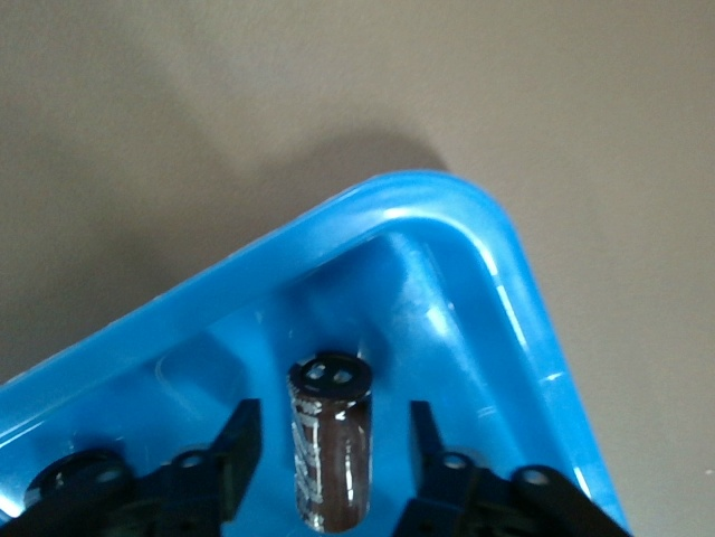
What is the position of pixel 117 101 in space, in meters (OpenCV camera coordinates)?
(-0.071, -0.050, 0.126)

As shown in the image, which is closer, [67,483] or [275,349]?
[67,483]

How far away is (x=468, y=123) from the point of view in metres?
0.143

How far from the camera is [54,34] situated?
118 millimetres

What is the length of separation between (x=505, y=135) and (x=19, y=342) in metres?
0.180

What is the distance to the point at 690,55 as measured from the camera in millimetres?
146

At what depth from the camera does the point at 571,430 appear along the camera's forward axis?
5.99 inches

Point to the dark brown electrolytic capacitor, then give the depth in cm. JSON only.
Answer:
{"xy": [329, 448], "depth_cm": 14.8}

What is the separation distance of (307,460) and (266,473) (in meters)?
0.038

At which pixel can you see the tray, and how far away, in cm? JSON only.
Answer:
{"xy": [370, 213], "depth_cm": 11.5}

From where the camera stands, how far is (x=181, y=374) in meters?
0.156

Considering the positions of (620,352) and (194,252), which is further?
(620,352)

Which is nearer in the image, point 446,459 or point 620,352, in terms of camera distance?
point 446,459

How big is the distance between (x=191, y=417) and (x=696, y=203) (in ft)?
0.693

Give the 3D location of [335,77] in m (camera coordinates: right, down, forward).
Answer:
(-0.008, -0.060, 0.132)

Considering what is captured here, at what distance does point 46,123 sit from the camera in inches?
4.92

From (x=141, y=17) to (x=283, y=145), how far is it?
0.051 m

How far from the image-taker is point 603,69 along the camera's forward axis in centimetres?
14.3

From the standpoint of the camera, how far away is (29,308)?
0.143 m
